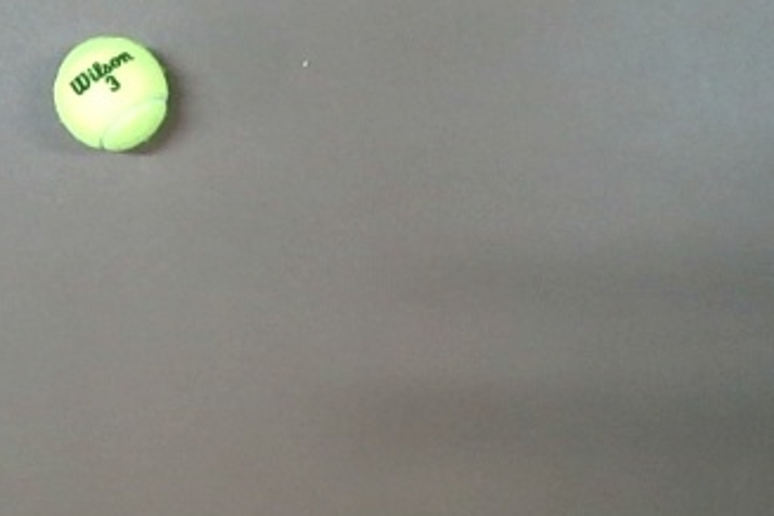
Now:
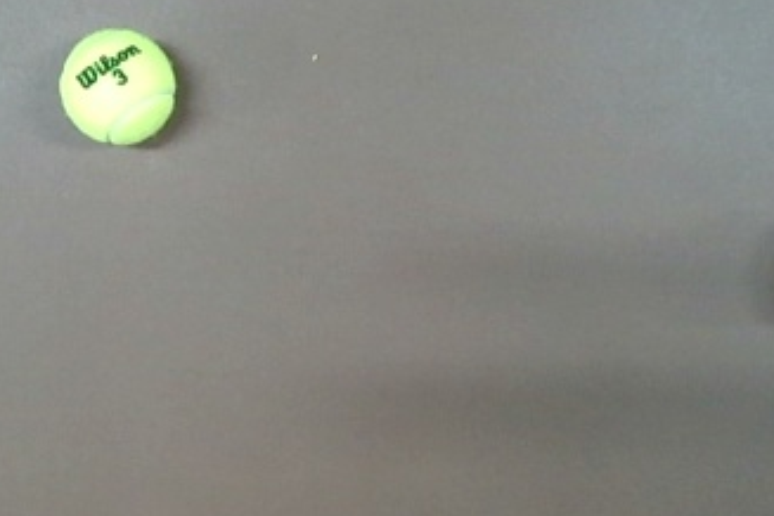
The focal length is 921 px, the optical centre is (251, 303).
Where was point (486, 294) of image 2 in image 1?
[476, 297]
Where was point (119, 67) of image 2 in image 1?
[112, 74]
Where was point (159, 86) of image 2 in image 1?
[152, 92]
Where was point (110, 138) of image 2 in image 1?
[103, 144]
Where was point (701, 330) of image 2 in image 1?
[689, 332]
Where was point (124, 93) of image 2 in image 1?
[116, 99]
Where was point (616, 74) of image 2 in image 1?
[602, 79]
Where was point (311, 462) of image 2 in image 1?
[303, 464]
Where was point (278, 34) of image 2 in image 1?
[268, 41]
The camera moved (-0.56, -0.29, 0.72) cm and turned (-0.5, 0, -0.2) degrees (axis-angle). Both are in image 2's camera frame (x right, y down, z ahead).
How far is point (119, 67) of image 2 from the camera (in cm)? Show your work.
Match in image 1: (112, 74)
Lens distortion: small
Corrected for the turn = (112, 74) rotated by (0.5, 0, 0.2) degrees = (113, 65)
Disparity in x = 113 - 119 = -6 px, too small to triangulate
Depth ≈ 52.7 cm
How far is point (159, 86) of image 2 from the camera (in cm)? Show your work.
Match in image 1: (152, 92)
Lens distortion: small
Corrected for the turn = (152, 92) rotated by (0.5, 0, 0.2) degrees = (153, 83)
Disparity in x = 153 - 159 = -6 px, too small to triangulate
Depth ≈ 53.7 cm
